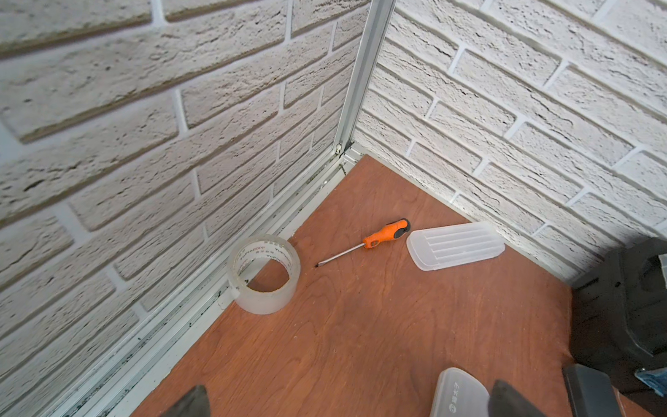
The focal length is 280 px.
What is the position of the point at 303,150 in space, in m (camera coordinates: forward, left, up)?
(0.567, 0.055, 0.103)

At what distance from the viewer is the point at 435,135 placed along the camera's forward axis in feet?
1.992

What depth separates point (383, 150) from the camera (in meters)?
0.693

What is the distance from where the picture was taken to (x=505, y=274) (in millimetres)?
540

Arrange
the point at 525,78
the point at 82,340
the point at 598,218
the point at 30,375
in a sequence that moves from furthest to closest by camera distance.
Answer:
the point at 598,218
the point at 525,78
the point at 82,340
the point at 30,375

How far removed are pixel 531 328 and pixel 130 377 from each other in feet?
2.017

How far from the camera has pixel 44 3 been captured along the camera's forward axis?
0.165 metres

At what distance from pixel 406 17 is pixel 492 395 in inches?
23.19

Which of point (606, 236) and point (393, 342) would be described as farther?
point (606, 236)

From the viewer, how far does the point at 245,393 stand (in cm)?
33.5

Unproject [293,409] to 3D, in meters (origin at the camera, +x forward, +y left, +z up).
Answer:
(0.335, 0.048, -0.231)

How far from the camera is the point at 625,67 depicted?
15.59 inches

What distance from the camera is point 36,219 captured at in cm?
21.1

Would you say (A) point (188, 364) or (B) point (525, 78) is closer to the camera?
(A) point (188, 364)

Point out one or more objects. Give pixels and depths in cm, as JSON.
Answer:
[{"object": "tape roll", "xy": [264, 274], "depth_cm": 42.9}]

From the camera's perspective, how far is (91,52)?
0.634 ft

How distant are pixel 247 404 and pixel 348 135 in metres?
0.533

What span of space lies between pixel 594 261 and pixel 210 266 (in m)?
0.739
